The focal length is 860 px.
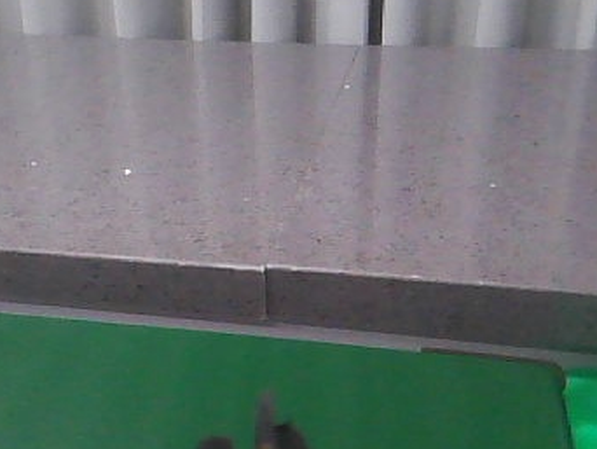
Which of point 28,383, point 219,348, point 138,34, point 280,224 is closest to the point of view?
point 28,383

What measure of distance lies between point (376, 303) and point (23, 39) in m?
0.810

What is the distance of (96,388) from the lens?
0.473 metres

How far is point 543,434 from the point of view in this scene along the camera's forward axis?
1.465 ft

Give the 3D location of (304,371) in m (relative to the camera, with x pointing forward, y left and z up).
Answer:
(0.491, -0.004, -0.084)

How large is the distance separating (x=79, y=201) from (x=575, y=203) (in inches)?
14.66

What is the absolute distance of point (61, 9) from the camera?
1.193m

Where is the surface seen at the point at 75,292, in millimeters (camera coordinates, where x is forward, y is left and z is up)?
(582, 153, -47)

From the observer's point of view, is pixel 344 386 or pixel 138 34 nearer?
pixel 344 386

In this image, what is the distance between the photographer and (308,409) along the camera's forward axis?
1.512 feet

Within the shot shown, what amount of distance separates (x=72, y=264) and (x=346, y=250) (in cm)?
18.6

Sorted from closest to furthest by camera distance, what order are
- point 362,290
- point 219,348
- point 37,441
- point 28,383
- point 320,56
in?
point 37,441
point 28,383
point 219,348
point 362,290
point 320,56

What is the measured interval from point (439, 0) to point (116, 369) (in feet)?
2.593

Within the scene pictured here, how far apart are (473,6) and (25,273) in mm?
731

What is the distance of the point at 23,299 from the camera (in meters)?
0.590

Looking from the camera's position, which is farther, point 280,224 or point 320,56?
point 320,56

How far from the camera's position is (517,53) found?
1.097 m

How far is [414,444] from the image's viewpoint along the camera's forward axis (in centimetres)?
43.7

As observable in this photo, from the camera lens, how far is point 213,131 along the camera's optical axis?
810mm

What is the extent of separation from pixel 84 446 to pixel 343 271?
202 millimetres

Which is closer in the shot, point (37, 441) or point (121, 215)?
point (37, 441)

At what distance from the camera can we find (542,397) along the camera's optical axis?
18.63 inches

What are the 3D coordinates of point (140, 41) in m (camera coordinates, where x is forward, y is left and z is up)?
(1.161, 0.213, 0.247)
